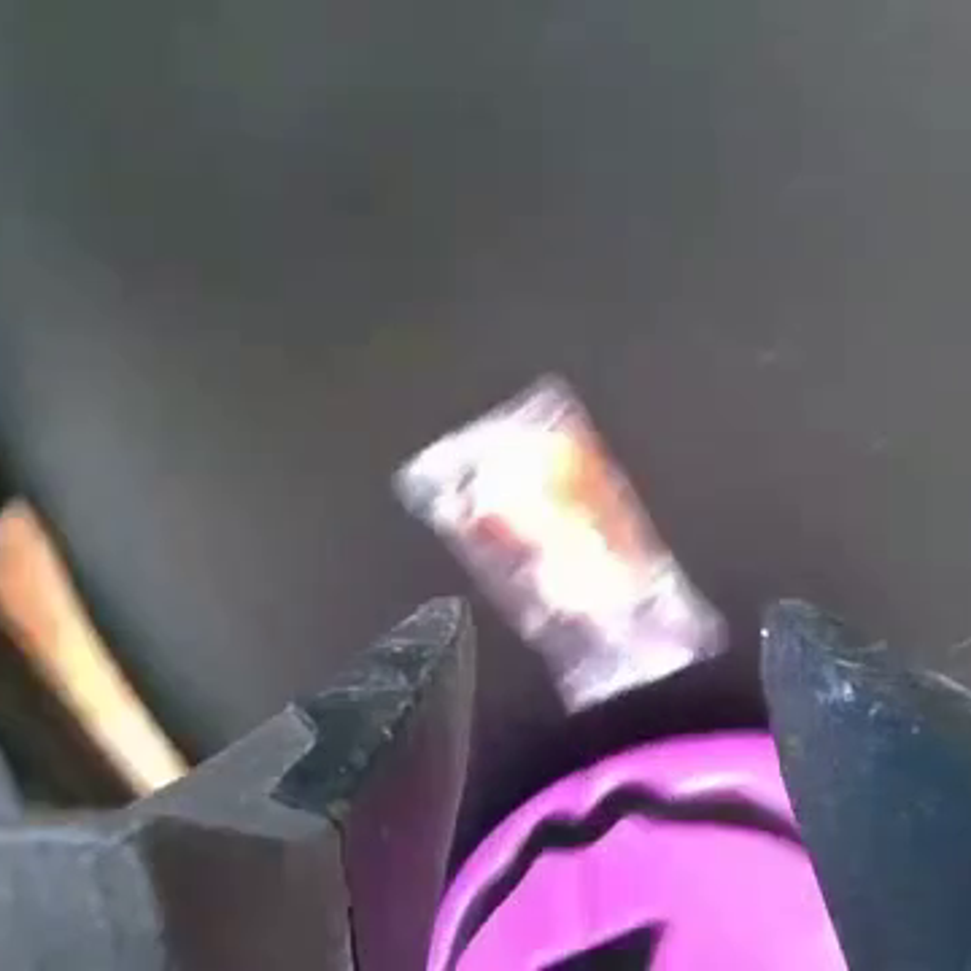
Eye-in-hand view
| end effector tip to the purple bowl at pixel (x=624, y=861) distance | 3 inches |
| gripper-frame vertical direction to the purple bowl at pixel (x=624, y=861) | down |
